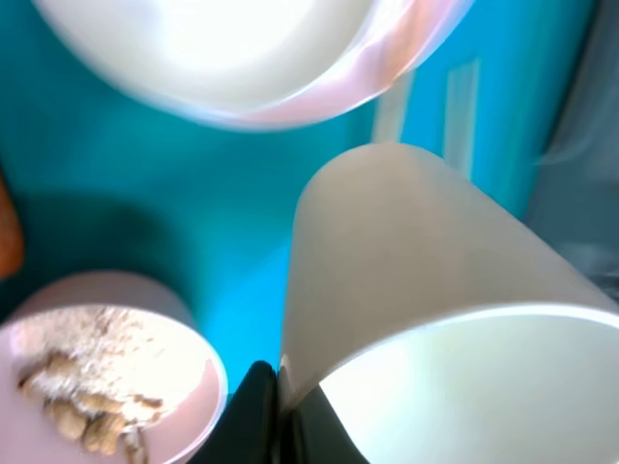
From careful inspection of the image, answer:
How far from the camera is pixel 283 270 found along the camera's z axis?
243 millimetres

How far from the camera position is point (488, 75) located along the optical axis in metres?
0.226

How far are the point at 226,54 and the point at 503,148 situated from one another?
167mm

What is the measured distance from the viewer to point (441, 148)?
23.7cm

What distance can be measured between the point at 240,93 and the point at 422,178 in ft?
0.326

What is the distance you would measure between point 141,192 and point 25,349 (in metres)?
0.106

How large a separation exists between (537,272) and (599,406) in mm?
39

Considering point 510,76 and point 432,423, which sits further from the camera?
point 510,76

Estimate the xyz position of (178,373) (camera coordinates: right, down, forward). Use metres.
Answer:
(-0.072, 0.077, 0.225)

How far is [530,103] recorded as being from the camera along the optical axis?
0.766 ft

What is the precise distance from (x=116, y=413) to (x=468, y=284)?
0.698ft

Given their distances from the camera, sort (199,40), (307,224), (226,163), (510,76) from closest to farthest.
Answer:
(307,224)
(199,40)
(226,163)
(510,76)

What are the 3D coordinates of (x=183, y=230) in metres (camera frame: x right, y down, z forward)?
(-0.065, -0.001, 0.212)

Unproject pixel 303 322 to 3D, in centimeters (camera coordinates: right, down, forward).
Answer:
(-0.1, 1.9, 8.6)

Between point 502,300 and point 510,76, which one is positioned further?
point 510,76

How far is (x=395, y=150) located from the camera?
133 millimetres

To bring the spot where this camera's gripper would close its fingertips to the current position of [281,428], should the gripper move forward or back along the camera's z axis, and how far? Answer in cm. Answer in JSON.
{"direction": "back", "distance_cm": 2.1}

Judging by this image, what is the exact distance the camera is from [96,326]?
20.6 cm

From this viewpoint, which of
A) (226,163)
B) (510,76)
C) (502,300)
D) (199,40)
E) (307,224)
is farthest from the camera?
(510,76)

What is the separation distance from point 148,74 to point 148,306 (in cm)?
9.7

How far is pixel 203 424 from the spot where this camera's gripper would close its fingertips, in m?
0.153

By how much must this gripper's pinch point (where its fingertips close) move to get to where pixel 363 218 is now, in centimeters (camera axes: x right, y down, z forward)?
(2.0, -3.7, 0.6)

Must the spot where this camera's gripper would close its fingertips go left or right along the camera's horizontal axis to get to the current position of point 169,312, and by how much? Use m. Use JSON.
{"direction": "left", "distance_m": 0.056}

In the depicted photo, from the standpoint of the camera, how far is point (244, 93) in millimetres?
180

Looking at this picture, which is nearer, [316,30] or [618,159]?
[316,30]

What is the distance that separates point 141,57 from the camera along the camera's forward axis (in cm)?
16.1

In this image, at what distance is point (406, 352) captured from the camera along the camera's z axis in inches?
5.16
